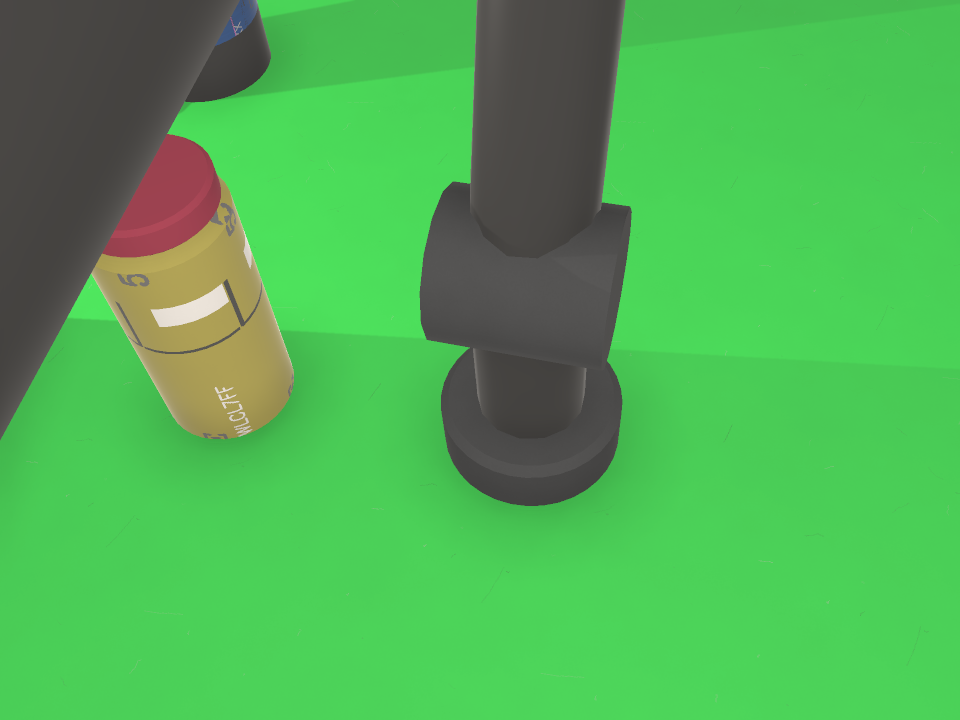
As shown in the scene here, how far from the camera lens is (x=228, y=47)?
2.064 feet

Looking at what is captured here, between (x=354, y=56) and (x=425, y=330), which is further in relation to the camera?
(x=354, y=56)

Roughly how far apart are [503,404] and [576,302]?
86 millimetres

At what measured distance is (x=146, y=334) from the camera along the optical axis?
1.350 feet

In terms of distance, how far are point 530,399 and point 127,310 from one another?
0.176 m

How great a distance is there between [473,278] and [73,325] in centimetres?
29.3

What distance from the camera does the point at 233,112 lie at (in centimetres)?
64.4

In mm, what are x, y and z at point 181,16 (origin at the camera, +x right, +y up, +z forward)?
(-33, 38, 104)

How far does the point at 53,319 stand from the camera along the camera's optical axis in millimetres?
99

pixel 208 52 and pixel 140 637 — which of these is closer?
pixel 208 52

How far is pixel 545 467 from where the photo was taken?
0.426 meters

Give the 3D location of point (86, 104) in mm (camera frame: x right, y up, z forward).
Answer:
(-39, 25, 94)

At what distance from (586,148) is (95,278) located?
0.696ft

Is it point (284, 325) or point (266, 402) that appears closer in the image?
point (266, 402)

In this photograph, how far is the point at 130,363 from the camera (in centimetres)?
51.8

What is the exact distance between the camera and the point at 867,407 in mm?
476

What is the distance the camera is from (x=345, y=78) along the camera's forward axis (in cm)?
66.0

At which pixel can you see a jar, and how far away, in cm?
[195, 298], 39.7 cm
